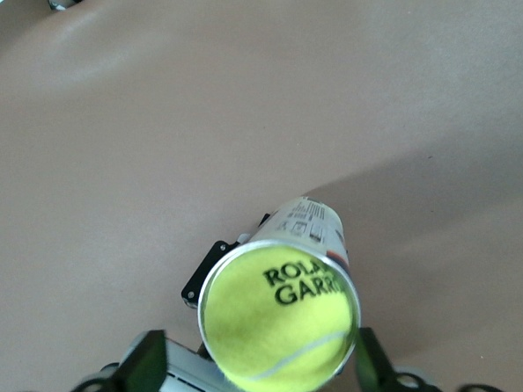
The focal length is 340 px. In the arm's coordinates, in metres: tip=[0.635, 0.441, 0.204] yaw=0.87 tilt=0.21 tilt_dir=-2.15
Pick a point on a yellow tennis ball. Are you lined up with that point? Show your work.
Yellow tennis ball: at (276, 315)
Where the gripper would land: (261, 336)
Error right in the picture ≈ 0.013 m
Error up in the picture ≈ 0.023 m
Picture right, in the arm's axes = (cos(yaw), sin(yaw)) = (cos(0.87), sin(0.87)) = (0.645, 0.764)
Picture up, in the arm's axes = (-sin(yaw), cos(yaw)) = (-0.764, 0.645)
Move = error right × picture right + error up × picture up = 0.013 × (0.645, 0.764) + 0.023 × (-0.764, 0.645) = (-0.009, 0.025) m
New position = tip + move = (0.635, 0.441) + (-0.009, 0.025) = (0.626, 0.466) m
Length of the move = √((-0.009)² + 0.025²) = 0.027 m
Lined up (within 0.02 m)? 0.027 ≥ 0.02, so no
